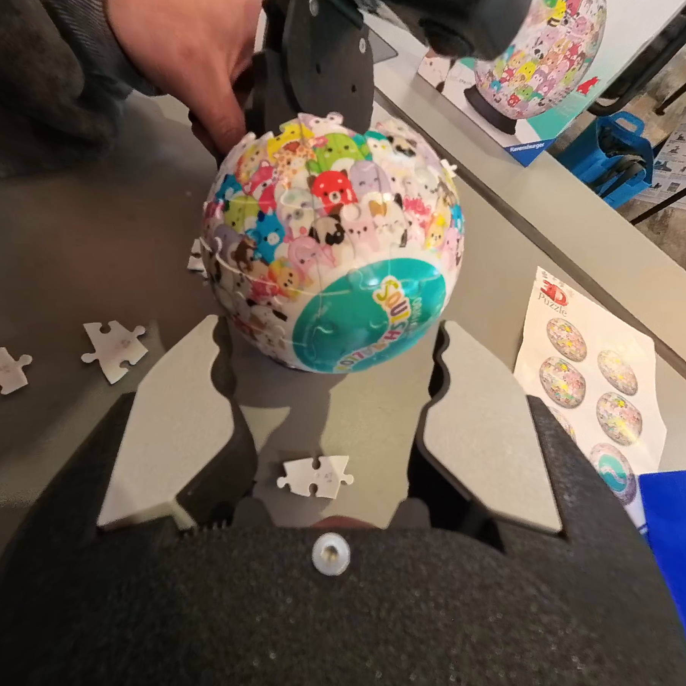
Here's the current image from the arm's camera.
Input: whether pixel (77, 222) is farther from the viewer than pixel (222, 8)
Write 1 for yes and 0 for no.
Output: 1
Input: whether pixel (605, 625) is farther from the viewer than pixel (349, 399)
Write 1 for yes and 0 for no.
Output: 0
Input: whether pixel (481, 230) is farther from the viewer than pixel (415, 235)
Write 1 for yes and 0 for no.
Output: 1
